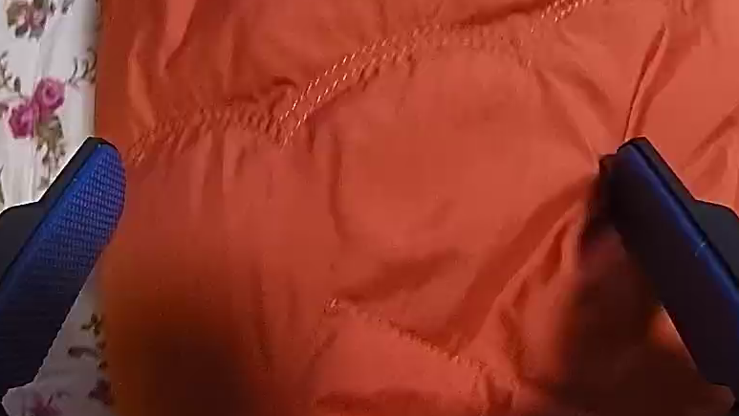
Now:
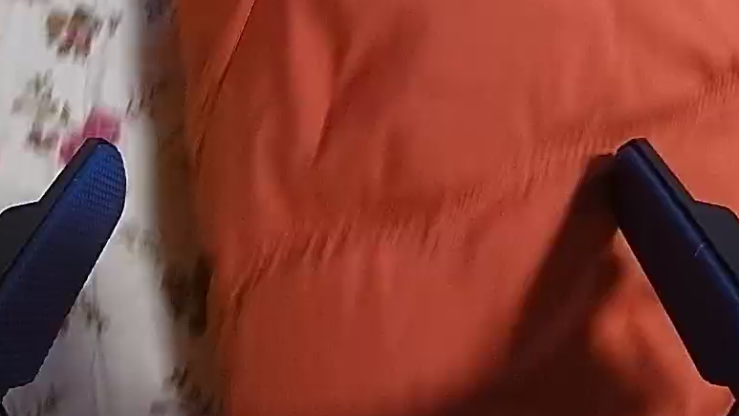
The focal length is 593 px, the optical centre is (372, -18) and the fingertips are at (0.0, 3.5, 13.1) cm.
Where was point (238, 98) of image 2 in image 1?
[125, 24]
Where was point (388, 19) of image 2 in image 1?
out of view
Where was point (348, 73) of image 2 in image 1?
out of view
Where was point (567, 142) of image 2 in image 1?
[414, 31]
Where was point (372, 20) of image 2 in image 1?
out of view
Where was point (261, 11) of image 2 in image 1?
out of view
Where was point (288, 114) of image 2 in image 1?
[158, 24]
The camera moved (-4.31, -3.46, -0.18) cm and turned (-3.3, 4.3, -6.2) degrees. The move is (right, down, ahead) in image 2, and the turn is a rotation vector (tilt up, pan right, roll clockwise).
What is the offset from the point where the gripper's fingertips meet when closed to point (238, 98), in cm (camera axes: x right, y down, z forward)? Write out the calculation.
In image 1: (125, 24)
Lens distortion: noticeable, but triangulation still works here
Corrected for the turn = (125, 24) rotated by (3.3, -4.3, 6.2) degrees = (70, -40)
Shift in x = 70 - 238 = -168 px
Pixels from centre = 70 - 372 = -302 px
Depth = (focal length × move right - pixels from centre × move ahead) / shift = (593 × (-4.31) - (-302) × (-0.18)) / (-168) = (-2555.83 - 54.36) / (-168) = -2610.19 / (-168) = 15.5 cm
Right of the camera = (x - centre x) × depth / focal length = (238 - 372) × 15.5 / 593 = -3.5 cm
Down from the camera = (y - centre y) × depth / focal length = (98 - (-18)) × 15.5 / 593 = 3.0 cm
From the fingertips = (right, down, depth) - fingertips = (-3.5, 3.0, 15.5) - (0.0, 3.5, 13.1) = (-3.5, -0.5, 2.4) cm
Between the fingers? no
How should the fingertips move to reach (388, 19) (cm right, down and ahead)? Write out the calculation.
In image 1: out of view, so can't triangulate
Estimated depth ≈ 14.0 cm
Right of the camera = (x - centre x) × depth / focal length = (388 - 372) × 14.0 / 593 = 0.4 cm
Down from the camera = (y - centre y) × depth / focal length = (19 - (-18)) × 14.0 / 593 = 0.9 cm
From the fingertips = (right, down, depth) - fingertips = (0.4, 0.9, 14.0) - (0.0, 3.5, 13.1) = (0.4, -2.6, 0.9) cm
Between the fingers? no
